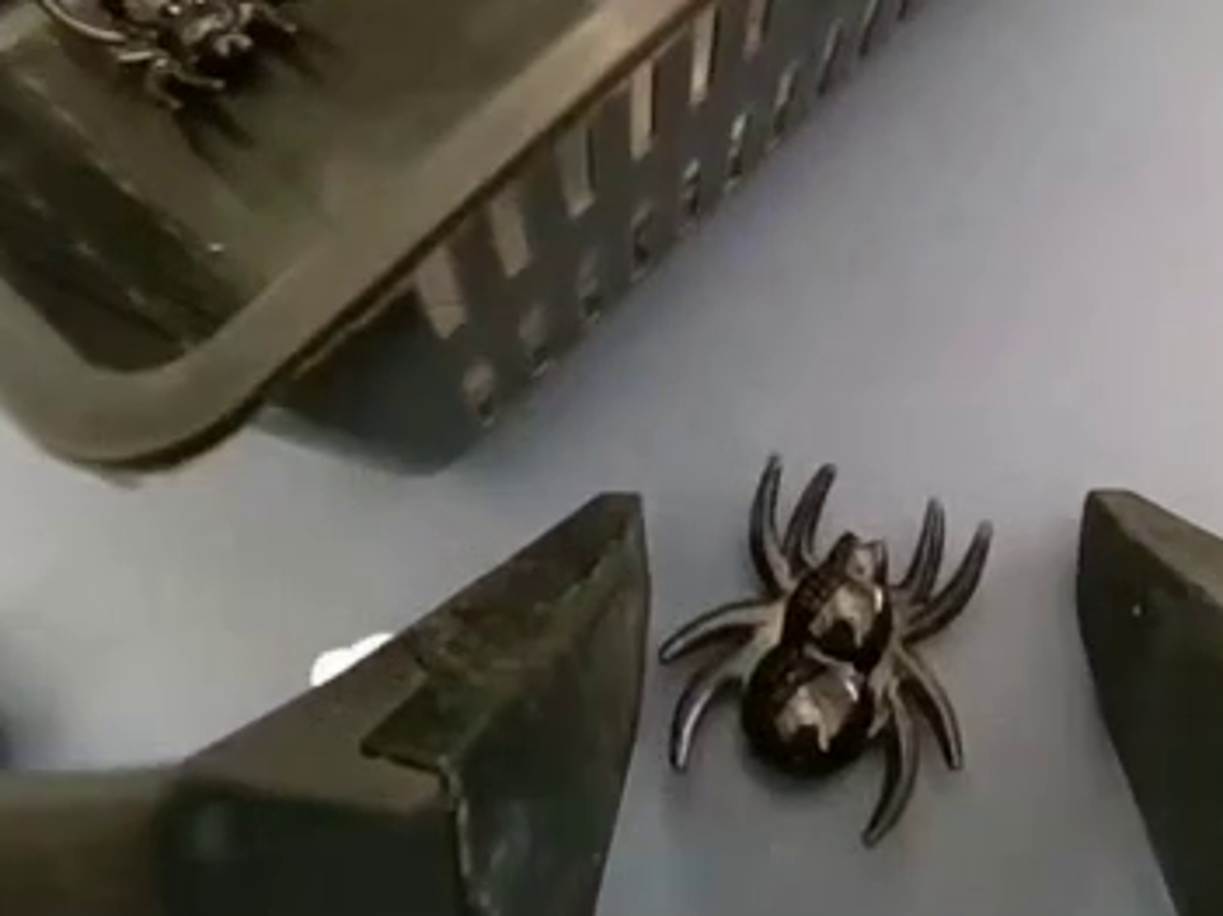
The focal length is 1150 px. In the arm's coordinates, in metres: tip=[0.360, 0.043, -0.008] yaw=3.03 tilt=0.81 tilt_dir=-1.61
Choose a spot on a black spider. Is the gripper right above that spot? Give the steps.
Black spider: at (817, 653)
Spot straight below the gripper: (870, 555)
Error right in the picture ≈ -0.005 m
Error up in the picture ≈ -0.010 m
Picture right, in the arm's axes = (cos(yaw), sin(yaw)) = (cos(3.03), sin(3.03)) = (-0.994, 0.111)
Picture up, in the arm's axes = (-sin(yaw), cos(yaw)) = (-0.111, -0.994)
Move = error right * picture right + error up * picture up = -0.005 * (-0.994, 0.111) + (-0.010) * (-0.111, -0.994) = (0.006, 0.009) m
Target = tip + move = (0.360, 0.043) + (0.006, 0.009) = (0.366, 0.052) m
Length of the move = sqrt(0.006^2 + 0.009^2) = 0.011 m
Lined up (within 0.02 m)? 0.011 < 0.02, so yes
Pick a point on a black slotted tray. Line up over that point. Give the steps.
Black slotted tray: at (318, 154)
Spot straight below the gripper: (870, 555)
Error right in the picture ≈ -0.062 m
Error up in the picture ≈ 0.046 m
Picture right, in the arm's axes = (cos(yaw), sin(yaw)) = (cos(3.03), sin(3.03)) = (-0.994, 0.111)
Picture up, in the arm's axes = (-sin(yaw), cos(yaw)) = (-0.111, -0.994)
Move = error right * picture right + error up * picture up = -0.062 * (-0.994, 0.111) + 0.046 * (-0.111, -0.994) = (0.057, -0.053) m
Target = tip + move = (0.360, 0.043) + (0.057, -0.053) = (0.417, -0.010) m
Length of the move = sqrt(0.057^2 + (-0.053)^2) = 0.078 m
Lined up already (within 0.02 m)? 0.078 >= 0.02, so no
